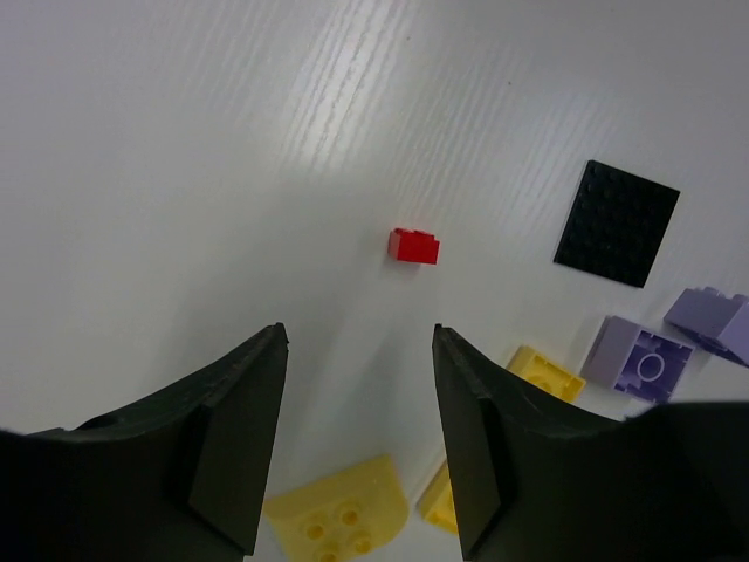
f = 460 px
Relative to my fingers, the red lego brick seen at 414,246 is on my right.
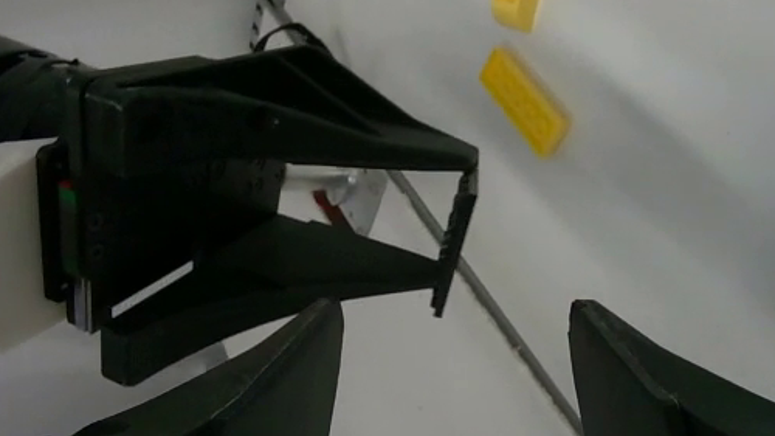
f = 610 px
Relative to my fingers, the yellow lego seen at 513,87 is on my right.
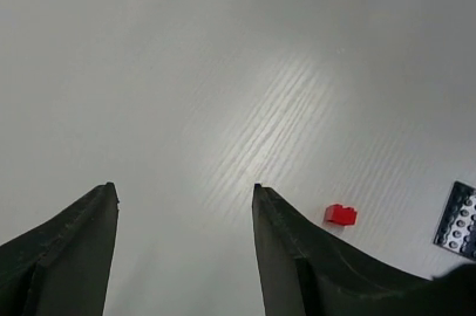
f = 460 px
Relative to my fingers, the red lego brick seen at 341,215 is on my right.
